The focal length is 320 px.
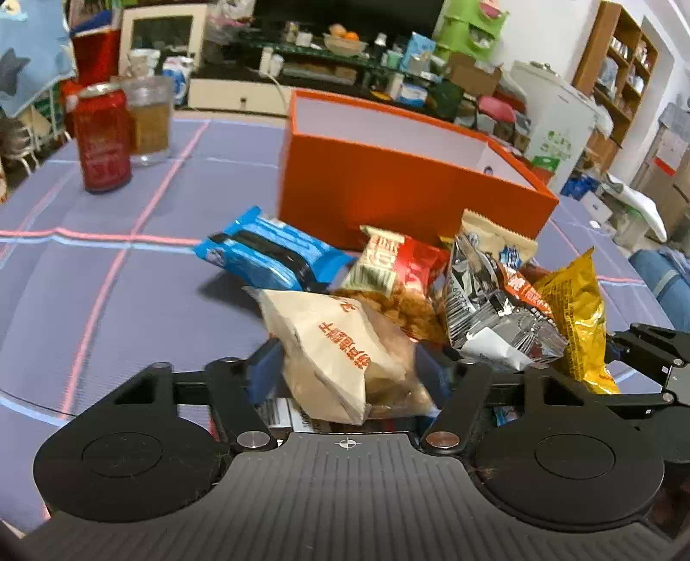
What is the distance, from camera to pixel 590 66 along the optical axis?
67.68 inches

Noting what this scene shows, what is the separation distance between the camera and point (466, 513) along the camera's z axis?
0.042m

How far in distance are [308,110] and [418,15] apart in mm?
1644

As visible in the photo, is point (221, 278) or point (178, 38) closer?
point (221, 278)

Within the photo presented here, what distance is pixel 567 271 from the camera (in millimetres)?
166

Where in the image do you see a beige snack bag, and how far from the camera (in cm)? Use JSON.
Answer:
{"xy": [341, 354], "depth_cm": 12.5}

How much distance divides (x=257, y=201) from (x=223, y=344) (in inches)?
6.97

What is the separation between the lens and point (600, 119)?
6.377 feet

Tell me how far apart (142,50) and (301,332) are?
178.0 centimetres

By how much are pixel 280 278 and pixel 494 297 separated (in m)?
0.122

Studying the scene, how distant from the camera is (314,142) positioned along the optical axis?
221mm

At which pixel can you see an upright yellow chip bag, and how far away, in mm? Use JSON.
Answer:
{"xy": [578, 314], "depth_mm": 155}

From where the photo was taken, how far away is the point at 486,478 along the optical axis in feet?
0.160

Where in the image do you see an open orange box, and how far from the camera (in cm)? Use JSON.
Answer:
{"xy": [410, 189], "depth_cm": 26.2}

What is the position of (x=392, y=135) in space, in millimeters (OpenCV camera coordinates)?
(52, -175, 391)

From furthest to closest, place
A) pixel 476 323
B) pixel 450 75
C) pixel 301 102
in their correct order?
pixel 450 75 → pixel 301 102 → pixel 476 323

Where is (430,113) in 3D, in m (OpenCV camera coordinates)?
(0.407, -0.819, 1.511)

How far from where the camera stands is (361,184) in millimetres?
251

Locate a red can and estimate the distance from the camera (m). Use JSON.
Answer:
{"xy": [101, 137], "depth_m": 0.233}

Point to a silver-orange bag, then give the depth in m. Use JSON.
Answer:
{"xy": [496, 310], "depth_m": 0.155}

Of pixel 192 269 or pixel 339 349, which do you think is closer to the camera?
pixel 339 349

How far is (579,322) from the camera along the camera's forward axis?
0.154 meters

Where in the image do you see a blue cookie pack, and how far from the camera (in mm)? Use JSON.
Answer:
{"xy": [268, 254], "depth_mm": 195}
